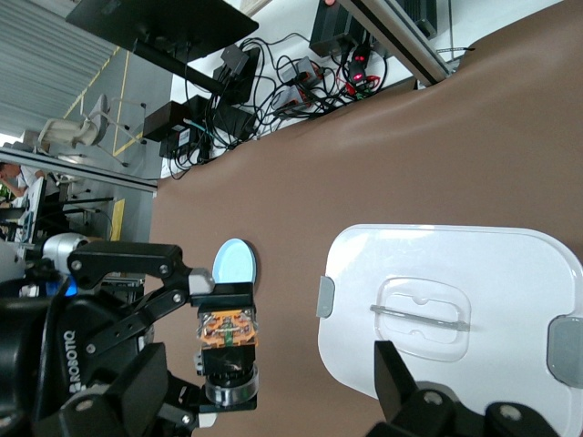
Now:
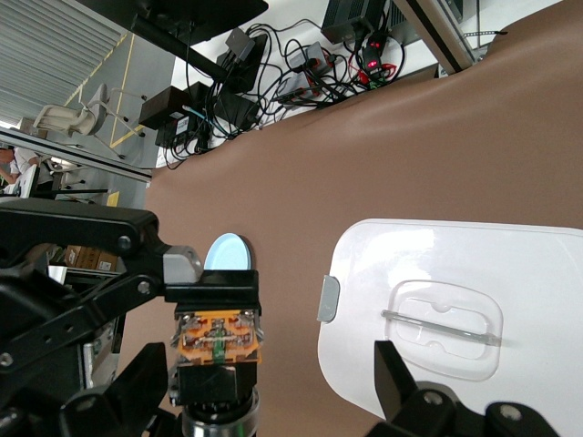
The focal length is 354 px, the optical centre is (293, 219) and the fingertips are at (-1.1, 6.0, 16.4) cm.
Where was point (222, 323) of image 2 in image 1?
[230, 319]
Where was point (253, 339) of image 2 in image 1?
[251, 328]
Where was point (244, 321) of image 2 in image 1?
[244, 317]
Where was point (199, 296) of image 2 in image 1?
[213, 301]
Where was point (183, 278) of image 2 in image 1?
[202, 290]
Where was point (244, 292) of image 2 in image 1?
[243, 298]
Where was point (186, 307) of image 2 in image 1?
[205, 309]
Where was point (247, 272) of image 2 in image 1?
[245, 283]
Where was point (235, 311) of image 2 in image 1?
[238, 311]
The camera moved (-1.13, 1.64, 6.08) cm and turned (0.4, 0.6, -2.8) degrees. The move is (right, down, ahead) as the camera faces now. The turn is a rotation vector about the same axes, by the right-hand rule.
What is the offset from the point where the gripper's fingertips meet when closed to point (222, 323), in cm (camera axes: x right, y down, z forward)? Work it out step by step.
Same point in image 1: (230, 319)
Lens distortion: small
Corrected for the turn = (230, 319) rotated by (-0.4, -0.6, 2.8) degrees = (221, 319)
Shift in y = 319 - 323 = -4 px, too small to triangulate
Estimated depth: about 14.4 cm
Right of the camera = (x - centre x) * depth / focal length = (222 - 293) * 14.4 / 354 = -2.9 cm
Down from the camera = (y - centre y) * depth / focal length = (323 - 219) * 14.4 / 354 = 4.2 cm
Offset = (right, down, depth) - fingertips = (-2.9, 4.2, 14.4) - (-1.1, 6.0, 16.4) = (-1.8, -1.8, -2.0) cm
Between the fingers? no
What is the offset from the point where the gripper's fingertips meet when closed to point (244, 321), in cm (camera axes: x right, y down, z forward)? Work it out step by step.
Same point in image 1: (244, 317)
Lens distortion: small
Corrected for the turn = (244, 317) rotated by (-0.4, -0.6, 2.8) degrees = (235, 317)
Shift in x = 235 - 244 = -9 px, too small to triangulate
Estimated depth: about 14.6 cm
Right of the camera = (x - centre x) * depth / focal length = (244 - 293) * 14.6 / 354 = -2.0 cm
Down from the camera = (y - centre y) * depth / focal length = (321 - 219) * 14.6 / 354 = 4.2 cm
Offset = (right, down, depth) - fingertips = (-2.0, 4.2, 14.6) - (-1.1, 6.0, 16.4) = (-0.9, -1.8, -1.8) cm
Between the fingers? no
